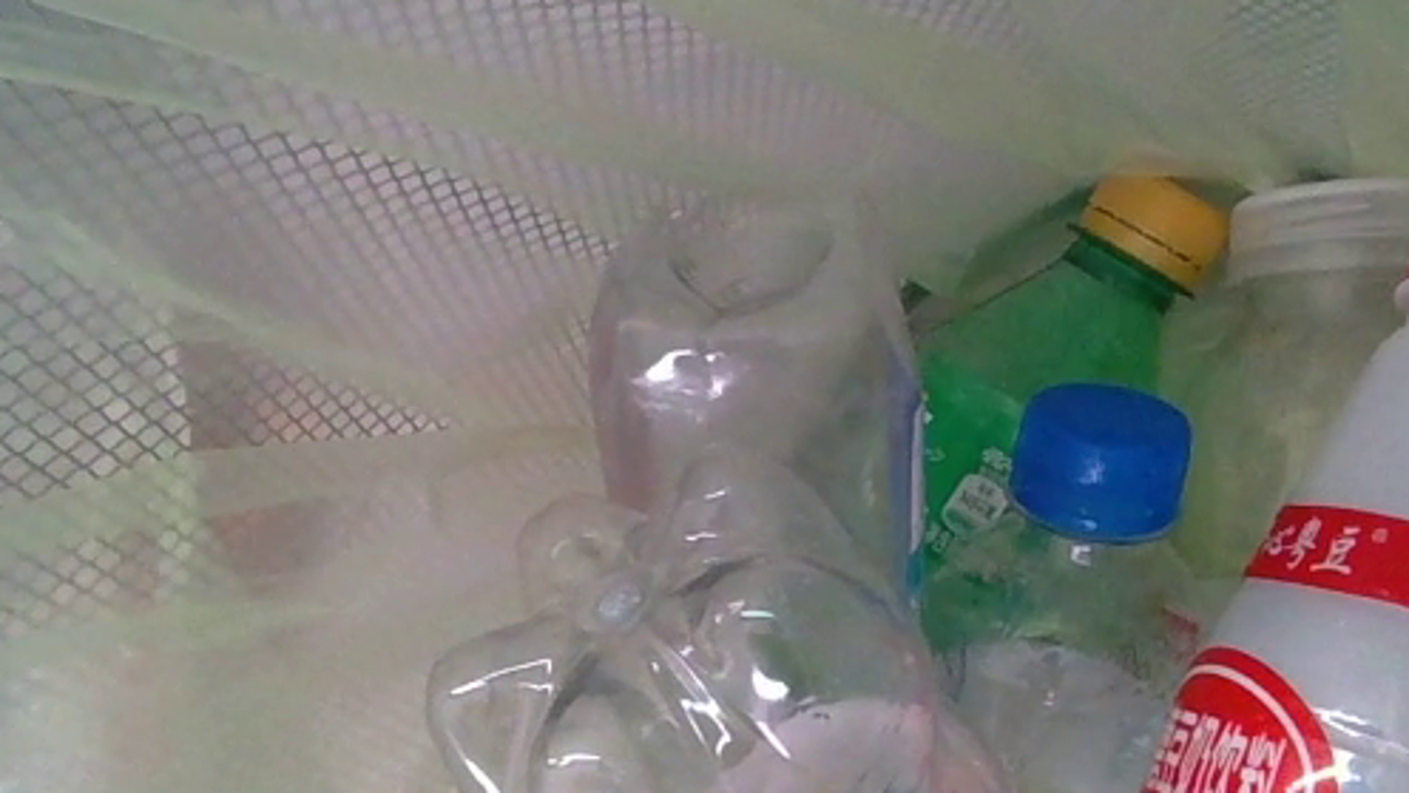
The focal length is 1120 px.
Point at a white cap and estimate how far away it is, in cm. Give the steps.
Position in the image: (1345, 223)
Edge pixels: (1325, 181), (1334, 269)
Span in the image = √((1334 - 1325)² + (269 - 181)²) = 88 px
True span ≈ 1.6 cm
Distance from the camera = focal length × true span / span in the image = 1120 × 1.6 / 88 = 20.4 cm
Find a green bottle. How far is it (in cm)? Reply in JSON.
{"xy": [1080, 322], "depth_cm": 24.7}
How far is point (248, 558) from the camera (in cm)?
16.2
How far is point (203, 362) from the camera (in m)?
0.145
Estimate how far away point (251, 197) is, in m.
0.133
